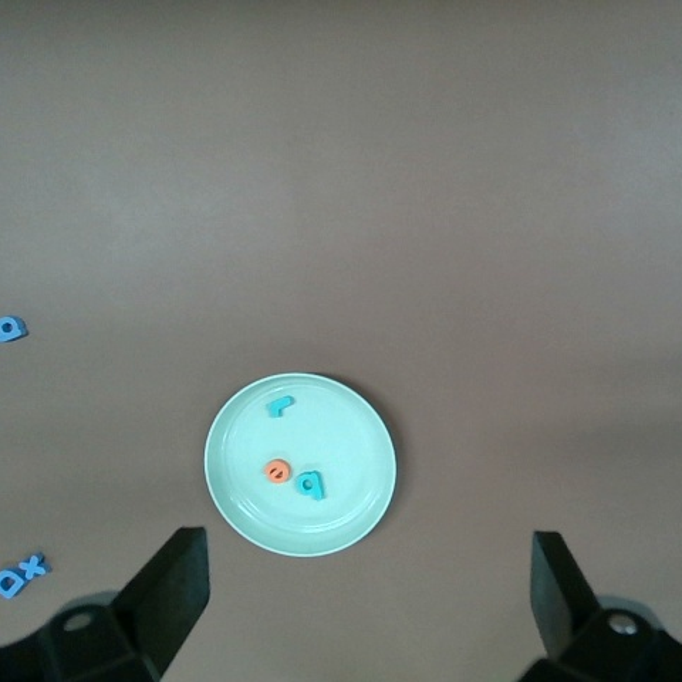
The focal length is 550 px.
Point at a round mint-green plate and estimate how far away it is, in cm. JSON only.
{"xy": [330, 432], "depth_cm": 57.8}
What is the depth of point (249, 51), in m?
0.529
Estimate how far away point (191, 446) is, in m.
0.590
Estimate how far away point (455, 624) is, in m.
0.615
